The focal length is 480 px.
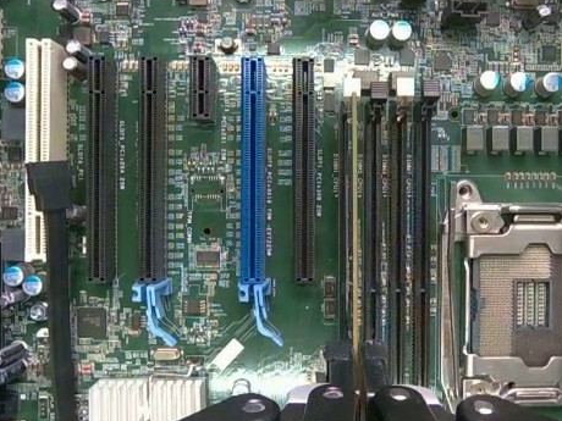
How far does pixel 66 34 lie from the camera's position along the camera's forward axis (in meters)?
0.204

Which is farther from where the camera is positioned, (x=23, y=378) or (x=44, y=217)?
(x=23, y=378)

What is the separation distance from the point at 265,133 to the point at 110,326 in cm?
10.3

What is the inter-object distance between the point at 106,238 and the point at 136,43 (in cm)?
8.2

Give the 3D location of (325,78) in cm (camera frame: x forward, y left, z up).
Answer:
(19.8, -1.9, 5.5)

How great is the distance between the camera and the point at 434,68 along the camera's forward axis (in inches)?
7.72

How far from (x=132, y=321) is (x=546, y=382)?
6.88 inches

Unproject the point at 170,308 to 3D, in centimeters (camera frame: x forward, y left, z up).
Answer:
(20.6, 4.6, -4.1)

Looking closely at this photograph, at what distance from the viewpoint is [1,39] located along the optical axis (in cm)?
20.4

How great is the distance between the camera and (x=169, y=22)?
202 millimetres

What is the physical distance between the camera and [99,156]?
20.1 centimetres

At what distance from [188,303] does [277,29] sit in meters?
0.120

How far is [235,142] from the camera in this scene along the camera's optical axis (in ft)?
0.664

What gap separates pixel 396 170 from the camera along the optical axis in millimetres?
197

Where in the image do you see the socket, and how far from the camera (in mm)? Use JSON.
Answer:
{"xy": [532, 305], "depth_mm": 195}

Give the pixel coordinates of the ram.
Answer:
[356,237]

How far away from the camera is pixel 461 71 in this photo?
7.72 inches
